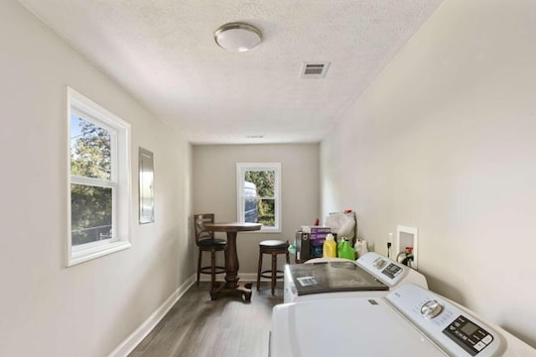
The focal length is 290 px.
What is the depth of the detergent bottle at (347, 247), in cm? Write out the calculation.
Opposite edges: (346, 237), (346, 259)
True span ~ 19.2 cm
Span in the image = 259 - 237 = 22 px
Depth = focal length * true span / span in the image = 290 * 19.2 / 22 = 253.1 cm
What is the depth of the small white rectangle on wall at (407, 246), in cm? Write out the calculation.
Opposite edges: (409, 226), (408, 265)
True span ~ 23.7 cm
Span in the image = sqrt((409 - 408)**2 + (265 - 226)**2) = 39 px
Depth = focal length * true span / span in the image = 290 * 23.7 / 39 = 176.2 cm
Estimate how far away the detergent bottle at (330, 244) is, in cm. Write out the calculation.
Opposite edges: (329, 233), (329, 258)
True span ~ 23.1 cm
Span in the image = 258 - 233 = 25 px
Depth = focal length * true span / span in the image = 290 * 23.1 / 25 = 268.0 cm
